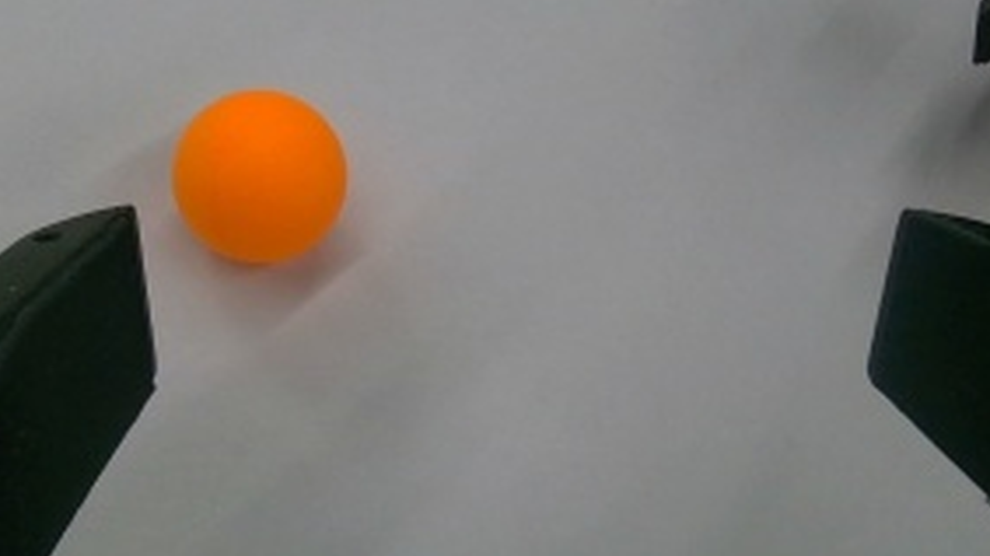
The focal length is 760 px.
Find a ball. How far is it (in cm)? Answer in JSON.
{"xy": [260, 176], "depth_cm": 16.4}
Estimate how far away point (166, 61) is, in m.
0.216
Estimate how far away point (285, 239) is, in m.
0.171
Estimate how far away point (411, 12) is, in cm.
24.7
